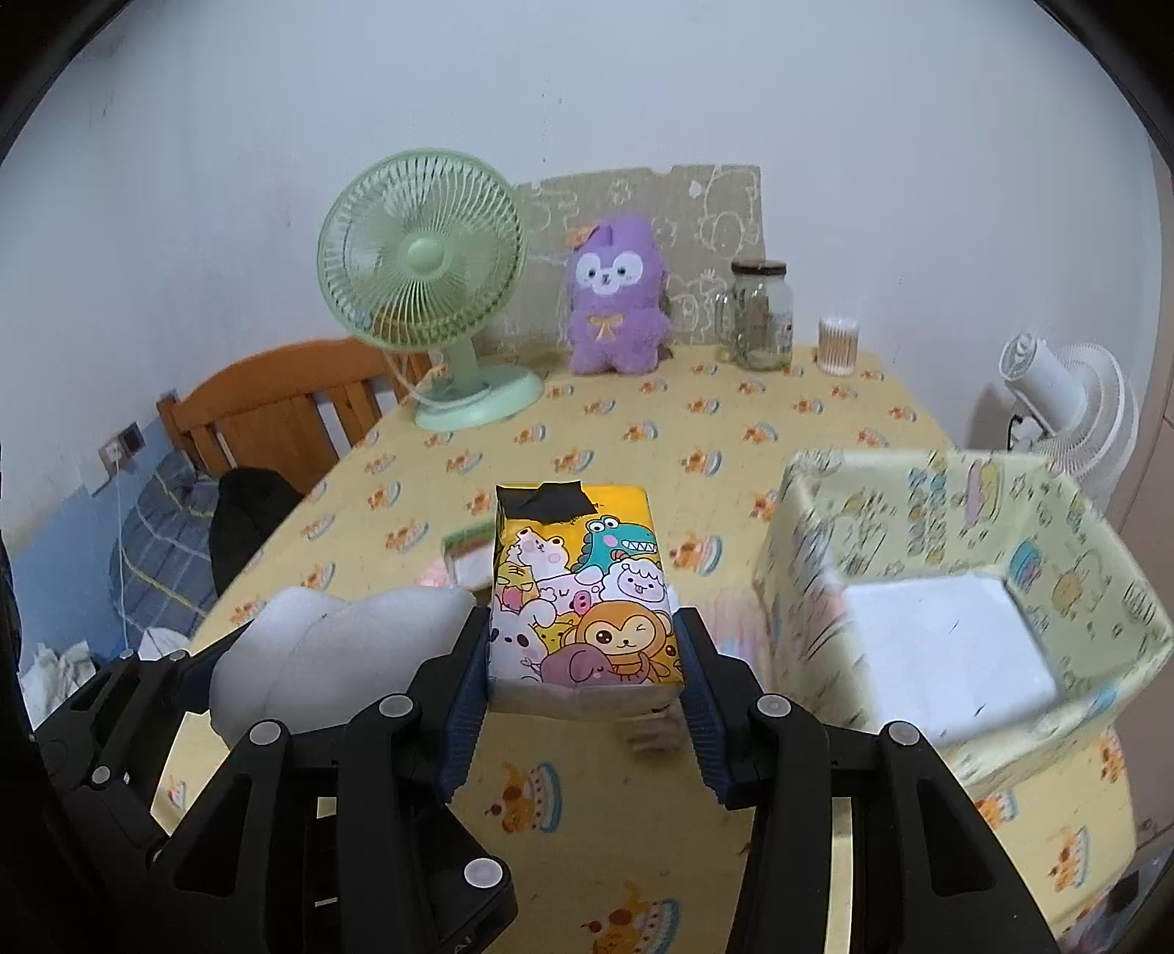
Does the yellow patterned box at pixel 580,637 stretch wider than 4 inches?
Answer:
nope
For the yellow patterned box at pixel 580,637 and the tan cloth, which is farther from the camera?
Answer:
the tan cloth
What distance separates the yellow patterned box at pixel 580,637 from the tan cloth at pixel 596,829?
Answer:
4.9 inches
